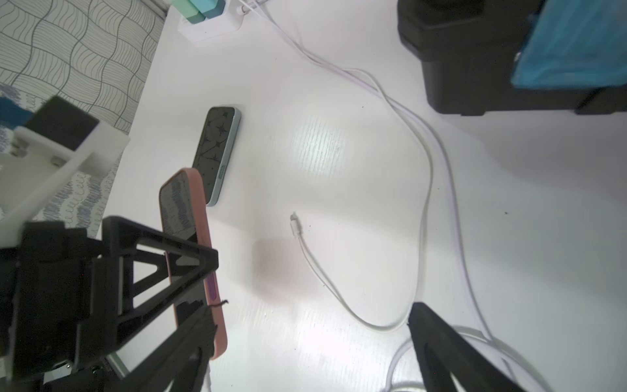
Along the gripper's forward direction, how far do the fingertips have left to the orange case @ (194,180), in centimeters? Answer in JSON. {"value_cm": 11.5}
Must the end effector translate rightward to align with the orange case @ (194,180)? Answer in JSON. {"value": false}
